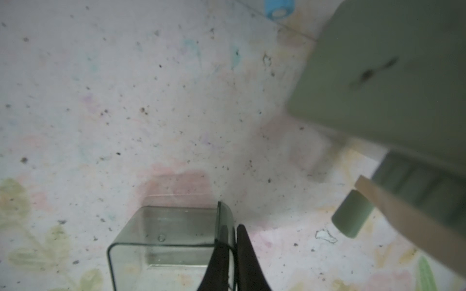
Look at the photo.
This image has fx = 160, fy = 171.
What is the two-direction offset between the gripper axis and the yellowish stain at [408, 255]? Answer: The gripper should go 13.7 centimeters to the right and 4.1 centimeters down.
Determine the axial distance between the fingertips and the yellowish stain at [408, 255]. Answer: That'd be 1.5 centimeters.
